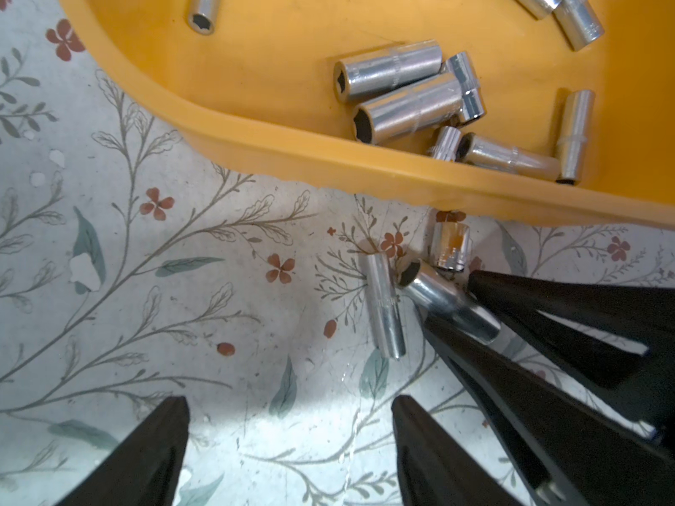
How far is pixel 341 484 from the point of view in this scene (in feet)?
0.442

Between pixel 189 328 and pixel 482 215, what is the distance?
14.9 cm

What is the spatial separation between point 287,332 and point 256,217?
52mm

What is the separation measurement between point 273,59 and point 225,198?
66 mm

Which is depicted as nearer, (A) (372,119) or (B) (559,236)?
(A) (372,119)

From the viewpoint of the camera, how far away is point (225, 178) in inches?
4.95

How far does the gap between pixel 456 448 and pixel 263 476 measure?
0.096m

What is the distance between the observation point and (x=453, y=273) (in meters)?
0.153

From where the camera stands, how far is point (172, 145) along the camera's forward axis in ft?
0.393

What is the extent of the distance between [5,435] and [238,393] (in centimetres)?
9.5

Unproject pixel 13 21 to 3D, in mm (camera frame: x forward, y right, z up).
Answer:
(104, -142, 96)

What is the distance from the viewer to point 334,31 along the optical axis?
138 millimetres

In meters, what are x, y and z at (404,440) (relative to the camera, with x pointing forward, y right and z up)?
(0.092, 0.020, -0.054)

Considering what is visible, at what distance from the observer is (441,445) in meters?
0.074

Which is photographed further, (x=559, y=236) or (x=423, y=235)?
(x=559, y=236)

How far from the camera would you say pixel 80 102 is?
110mm

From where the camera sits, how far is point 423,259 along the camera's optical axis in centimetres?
14.8

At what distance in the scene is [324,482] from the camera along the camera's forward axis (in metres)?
0.133

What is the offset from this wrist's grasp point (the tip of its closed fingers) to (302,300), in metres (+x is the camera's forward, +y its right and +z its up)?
(0.039, -0.004, 0.029)

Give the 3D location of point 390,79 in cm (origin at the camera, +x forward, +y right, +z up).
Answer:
(13.6, 2.3, 7.6)

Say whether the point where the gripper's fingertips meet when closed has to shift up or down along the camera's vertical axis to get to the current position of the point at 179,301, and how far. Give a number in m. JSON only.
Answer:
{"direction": "up", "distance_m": 0.029}

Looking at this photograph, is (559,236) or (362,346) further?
(559,236)

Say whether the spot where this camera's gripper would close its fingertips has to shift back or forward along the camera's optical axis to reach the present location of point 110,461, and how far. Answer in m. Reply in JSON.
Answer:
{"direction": "back", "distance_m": 0.035}

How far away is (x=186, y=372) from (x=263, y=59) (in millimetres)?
139

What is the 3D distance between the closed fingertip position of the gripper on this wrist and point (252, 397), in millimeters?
42
